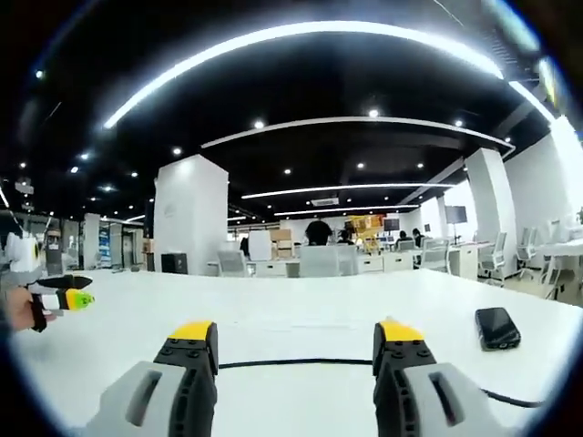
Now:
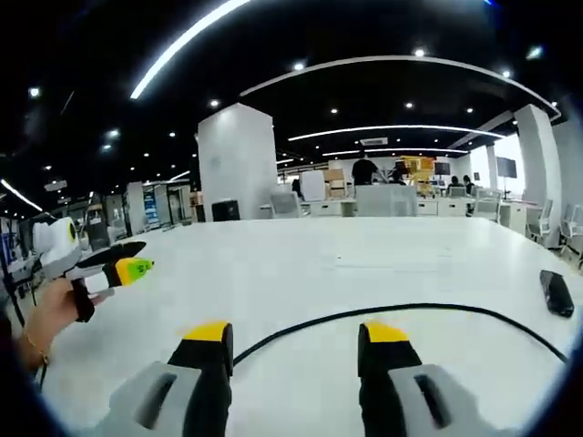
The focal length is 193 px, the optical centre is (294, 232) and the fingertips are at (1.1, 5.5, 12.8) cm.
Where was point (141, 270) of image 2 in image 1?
[85, 302]
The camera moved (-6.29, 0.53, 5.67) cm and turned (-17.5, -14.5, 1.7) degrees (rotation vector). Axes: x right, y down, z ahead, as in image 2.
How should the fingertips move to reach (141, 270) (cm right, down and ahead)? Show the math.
Match in image 1: (85, 302)
Lens distortion: too large to triangulate
Estimated depth ≈ 16.4 cm
Right of the camera ≈ -17.3 cm
Down from the camera ≈ 4.4 cm
From the fingertips = (right, down, depth) - fingertips = (-17.3, 4.4, 16.4) - (1.1, 5.5, 12.8) = (-18.4, -1.1, 3.6) cm
Between the fingers? no
